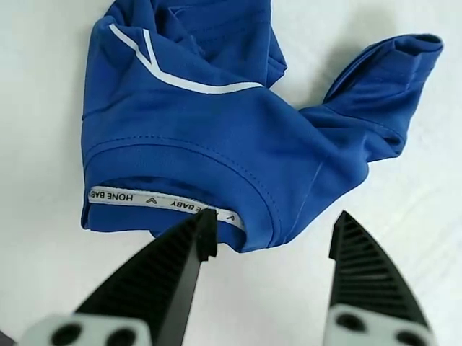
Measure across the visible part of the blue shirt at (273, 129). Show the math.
Real size ≈ 17.9 cm
Endpoints: (83, 101), (402, 148)
Apparent size = √((402 - 83)² + (148 - 101)²) = 322 px
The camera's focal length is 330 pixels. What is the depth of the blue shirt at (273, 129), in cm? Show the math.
Distance from the camera = focal length × real size / apparent size = 330 × 17.9 / 322 = 18.3 cm
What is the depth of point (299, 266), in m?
0.22
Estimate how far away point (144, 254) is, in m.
0.10
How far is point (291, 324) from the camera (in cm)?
22.7
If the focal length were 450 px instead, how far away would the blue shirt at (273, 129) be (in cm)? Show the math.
Distance from the camera = focal length × real size / apparent size = 450 × 17.9 / 322 = 25.0 cm
